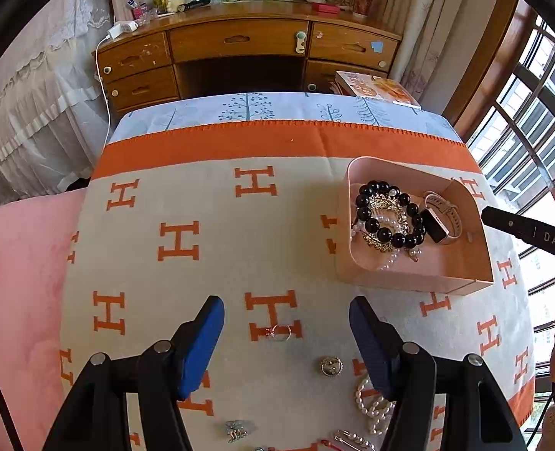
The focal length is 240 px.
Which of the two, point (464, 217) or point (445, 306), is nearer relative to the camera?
point (445, 306)

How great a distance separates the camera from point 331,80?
0.79m

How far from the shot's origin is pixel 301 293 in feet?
0.68

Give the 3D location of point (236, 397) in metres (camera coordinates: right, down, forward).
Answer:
(-0.037, 0.145, 0.161)

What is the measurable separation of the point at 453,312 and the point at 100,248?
41.3 centimetres

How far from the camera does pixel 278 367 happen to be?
17.5 centimetres

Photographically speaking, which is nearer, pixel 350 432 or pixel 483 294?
pixel 350 432

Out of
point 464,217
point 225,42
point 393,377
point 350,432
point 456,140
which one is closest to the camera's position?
point 393,377

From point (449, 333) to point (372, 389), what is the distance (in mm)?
109

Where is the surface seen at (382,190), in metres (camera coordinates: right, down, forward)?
(0.121, -0.042, 0.252)

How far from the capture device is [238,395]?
0.16 m

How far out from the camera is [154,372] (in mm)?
59

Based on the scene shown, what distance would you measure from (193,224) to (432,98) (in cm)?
96.8

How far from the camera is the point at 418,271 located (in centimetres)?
21.9

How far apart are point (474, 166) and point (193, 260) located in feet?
1.60

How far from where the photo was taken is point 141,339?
7.03 inches

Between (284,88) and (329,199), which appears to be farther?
(284,88)

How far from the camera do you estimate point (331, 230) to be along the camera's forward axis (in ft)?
0.79

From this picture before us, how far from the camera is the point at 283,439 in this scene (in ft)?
0.46

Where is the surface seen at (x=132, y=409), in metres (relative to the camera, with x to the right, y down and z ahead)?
(-0.143, 0.173, 0.141)

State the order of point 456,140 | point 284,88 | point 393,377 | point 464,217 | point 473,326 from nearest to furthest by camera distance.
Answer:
point 393,377, point 473,326, point 464,217, point 456,140, point 284,88

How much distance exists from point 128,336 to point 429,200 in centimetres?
37.5

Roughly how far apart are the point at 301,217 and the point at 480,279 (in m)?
0.22
